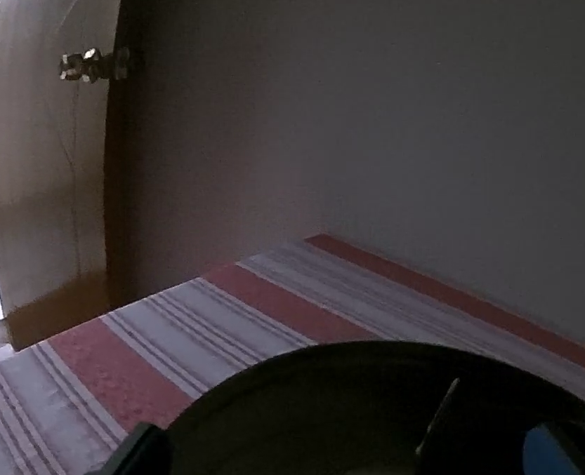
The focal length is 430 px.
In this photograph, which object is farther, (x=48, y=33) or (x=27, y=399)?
(x=48, y=33)

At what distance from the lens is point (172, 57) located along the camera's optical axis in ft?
2.45

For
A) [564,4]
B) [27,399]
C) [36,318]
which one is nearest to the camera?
[27,399]

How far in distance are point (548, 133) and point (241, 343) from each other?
0.38 metres

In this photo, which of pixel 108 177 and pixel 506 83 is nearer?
pixel 506 83

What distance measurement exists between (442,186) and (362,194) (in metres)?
0.11

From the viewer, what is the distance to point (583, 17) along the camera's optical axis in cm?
34.6

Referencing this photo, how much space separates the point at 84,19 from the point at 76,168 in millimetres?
320

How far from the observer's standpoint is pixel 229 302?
16.17 inches

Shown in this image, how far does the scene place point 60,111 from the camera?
0.85 meters

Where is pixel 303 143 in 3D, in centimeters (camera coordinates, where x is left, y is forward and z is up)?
(-1.3, 60.8, 13.3)

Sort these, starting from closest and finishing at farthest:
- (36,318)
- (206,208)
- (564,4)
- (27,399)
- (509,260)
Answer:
(27,399) → (564,4) → (509,260) → (206,208) → (36,318)

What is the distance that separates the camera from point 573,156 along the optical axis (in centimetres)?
39.1

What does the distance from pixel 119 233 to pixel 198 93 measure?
16.85 inches

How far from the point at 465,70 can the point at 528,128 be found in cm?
9.8

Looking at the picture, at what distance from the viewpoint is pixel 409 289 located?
0.49 metres

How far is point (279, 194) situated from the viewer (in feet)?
2.15

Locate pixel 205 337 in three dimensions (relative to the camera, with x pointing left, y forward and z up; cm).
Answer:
(7.3, 35.0, -8.0)

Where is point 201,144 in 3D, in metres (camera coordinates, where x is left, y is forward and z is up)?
(0.159, 0.739, 0.163)

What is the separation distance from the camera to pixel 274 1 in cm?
58.6

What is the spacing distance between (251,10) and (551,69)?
0.44m

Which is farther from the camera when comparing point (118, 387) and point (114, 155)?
point (114, 155)

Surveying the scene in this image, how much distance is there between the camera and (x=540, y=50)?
1.271 ft
